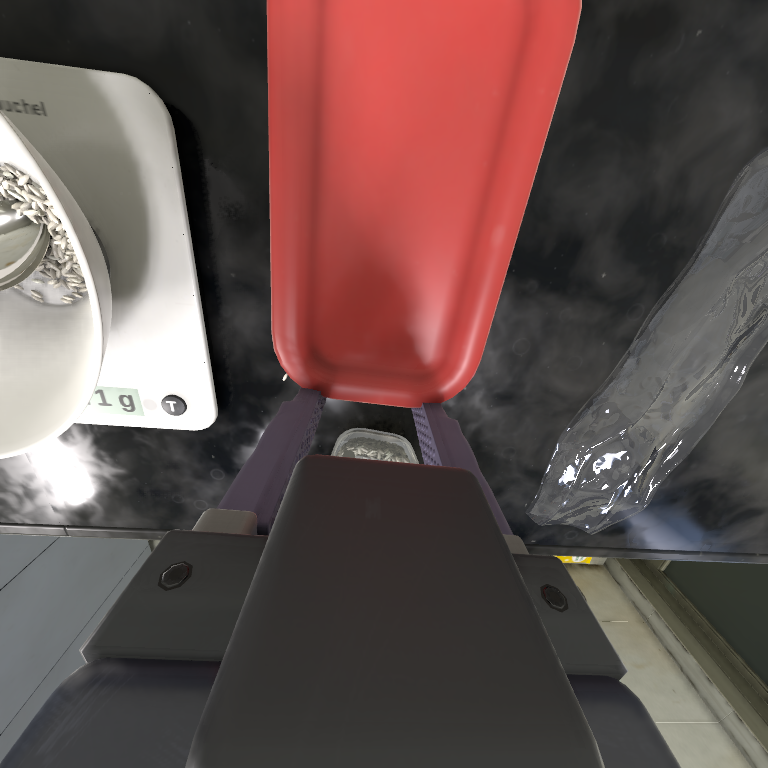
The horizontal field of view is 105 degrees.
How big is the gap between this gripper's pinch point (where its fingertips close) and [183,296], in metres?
0.145

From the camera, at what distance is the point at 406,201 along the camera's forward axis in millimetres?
113

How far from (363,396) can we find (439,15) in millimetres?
136

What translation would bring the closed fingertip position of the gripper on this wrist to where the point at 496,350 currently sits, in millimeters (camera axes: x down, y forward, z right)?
(-31, 69, 99)

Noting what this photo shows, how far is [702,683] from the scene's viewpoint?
1.061 metres

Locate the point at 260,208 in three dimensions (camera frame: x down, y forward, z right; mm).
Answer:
(-116, 193, -81)

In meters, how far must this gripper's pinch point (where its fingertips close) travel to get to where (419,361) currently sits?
0.040

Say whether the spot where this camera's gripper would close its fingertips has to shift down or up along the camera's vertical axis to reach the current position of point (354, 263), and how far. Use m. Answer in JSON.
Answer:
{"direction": "up", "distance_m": 0.055}

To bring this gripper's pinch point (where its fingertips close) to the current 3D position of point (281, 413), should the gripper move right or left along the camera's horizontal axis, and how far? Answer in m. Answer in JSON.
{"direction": "left", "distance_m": 0.034}

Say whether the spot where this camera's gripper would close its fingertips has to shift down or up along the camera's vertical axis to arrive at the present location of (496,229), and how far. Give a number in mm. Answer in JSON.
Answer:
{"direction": "up", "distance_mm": 65}

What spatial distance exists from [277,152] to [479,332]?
10.3 centimetres

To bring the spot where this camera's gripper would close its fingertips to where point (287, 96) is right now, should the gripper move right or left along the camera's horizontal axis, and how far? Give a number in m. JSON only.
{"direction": "left", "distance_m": 0.025}

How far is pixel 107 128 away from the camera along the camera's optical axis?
0.160m

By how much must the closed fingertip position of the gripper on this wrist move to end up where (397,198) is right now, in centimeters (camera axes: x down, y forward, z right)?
(-7.6, -5.5, 1.3)

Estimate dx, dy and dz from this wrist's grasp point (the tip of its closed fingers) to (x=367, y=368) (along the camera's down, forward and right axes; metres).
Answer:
(-0.012, -0.027, -0.001)

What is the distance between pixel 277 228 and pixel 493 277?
0.089m

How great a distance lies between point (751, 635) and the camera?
3.438 ft

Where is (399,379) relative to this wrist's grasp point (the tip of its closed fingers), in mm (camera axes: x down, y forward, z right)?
(-6, -25, 15)

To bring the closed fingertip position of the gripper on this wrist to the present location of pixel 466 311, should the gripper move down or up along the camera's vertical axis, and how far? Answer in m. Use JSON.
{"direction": "up", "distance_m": 0.036}

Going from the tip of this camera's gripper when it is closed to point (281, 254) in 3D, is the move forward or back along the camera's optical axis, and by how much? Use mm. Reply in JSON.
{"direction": "back", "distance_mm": 52}
